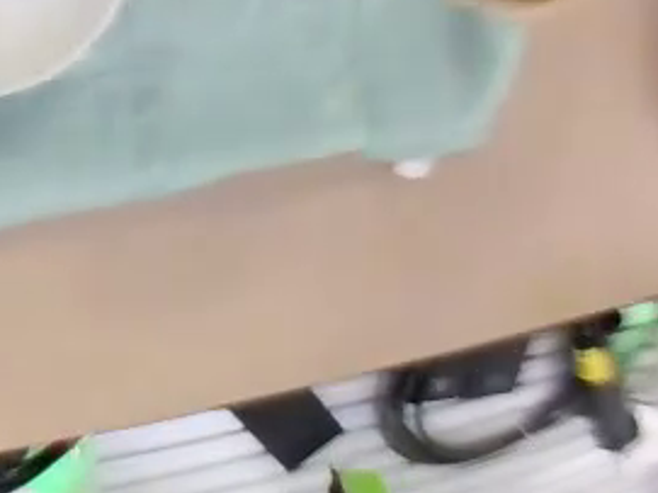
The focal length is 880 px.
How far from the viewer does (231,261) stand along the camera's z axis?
1.484ft

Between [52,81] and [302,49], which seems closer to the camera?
[52,81]

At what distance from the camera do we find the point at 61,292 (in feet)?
1.37

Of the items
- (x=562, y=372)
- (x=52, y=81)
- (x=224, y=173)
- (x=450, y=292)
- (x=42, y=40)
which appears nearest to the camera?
(x=42, y=40)

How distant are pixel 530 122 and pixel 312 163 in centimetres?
13.8

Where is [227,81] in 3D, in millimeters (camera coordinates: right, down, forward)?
(-45, -75, 395)

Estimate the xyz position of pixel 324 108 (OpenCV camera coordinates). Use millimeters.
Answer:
(-1, -66, 419)

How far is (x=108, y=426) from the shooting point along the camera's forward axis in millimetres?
468

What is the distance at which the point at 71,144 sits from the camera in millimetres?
372

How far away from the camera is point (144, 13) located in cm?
36.7

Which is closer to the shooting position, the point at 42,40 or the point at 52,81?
the point at 42,40

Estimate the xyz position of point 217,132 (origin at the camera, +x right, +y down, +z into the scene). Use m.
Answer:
(-0.050, -0.052, 0.397)

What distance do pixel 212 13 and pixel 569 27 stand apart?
21.4 centimetres

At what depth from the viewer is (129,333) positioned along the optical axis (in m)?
0.45

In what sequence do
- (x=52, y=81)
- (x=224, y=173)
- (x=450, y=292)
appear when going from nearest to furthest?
(x=52, y=81) < (x=224, y=173) < (x=450, y=292)

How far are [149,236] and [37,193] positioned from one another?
6.8cm

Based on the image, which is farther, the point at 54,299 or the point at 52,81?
the point at 54,299

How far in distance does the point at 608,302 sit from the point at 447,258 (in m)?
0.16

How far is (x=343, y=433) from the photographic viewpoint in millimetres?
747

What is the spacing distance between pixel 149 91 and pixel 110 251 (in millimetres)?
87

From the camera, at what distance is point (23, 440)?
448mm

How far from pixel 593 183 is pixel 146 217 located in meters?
0.28

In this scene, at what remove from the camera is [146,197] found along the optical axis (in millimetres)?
408
